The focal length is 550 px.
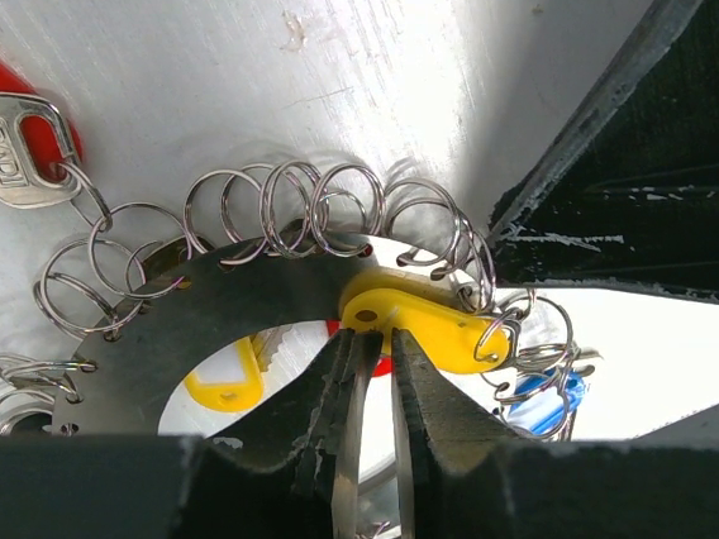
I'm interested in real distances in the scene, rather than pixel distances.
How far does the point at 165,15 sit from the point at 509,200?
0.282 ft

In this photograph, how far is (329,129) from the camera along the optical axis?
129 millimetres

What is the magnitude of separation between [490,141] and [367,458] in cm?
11.6

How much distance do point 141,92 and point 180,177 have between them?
0.020 meters

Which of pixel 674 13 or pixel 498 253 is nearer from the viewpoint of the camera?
pixel 674 13

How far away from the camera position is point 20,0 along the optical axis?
10.6cm

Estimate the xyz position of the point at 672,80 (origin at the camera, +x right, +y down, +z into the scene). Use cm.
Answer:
(5.2, -3.1, 8.8)

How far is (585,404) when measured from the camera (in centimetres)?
20.0

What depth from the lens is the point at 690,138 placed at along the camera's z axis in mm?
91

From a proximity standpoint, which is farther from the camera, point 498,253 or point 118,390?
point 118,390

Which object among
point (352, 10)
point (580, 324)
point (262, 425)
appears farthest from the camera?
point (580, 324)

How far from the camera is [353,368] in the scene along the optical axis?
0.378 ft

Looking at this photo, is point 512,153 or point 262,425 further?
point 512,153

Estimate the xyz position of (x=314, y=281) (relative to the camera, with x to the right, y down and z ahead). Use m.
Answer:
(-0.011, 0.003, 0.142)

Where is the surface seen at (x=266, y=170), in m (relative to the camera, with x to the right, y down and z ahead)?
(-0.022, -0.024, 0.132)

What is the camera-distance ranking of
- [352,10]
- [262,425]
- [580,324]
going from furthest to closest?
1. [580,324]
2. [352,10]
3. [262,425]

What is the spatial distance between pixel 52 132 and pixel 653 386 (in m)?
0.208

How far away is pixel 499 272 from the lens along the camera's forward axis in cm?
13.3

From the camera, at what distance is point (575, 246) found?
11.7 cm

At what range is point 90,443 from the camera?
0.114 ft

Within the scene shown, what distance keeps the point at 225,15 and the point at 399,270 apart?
0.233 ft

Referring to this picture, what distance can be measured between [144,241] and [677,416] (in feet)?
0.685

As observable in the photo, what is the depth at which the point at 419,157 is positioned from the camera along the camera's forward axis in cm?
13.7
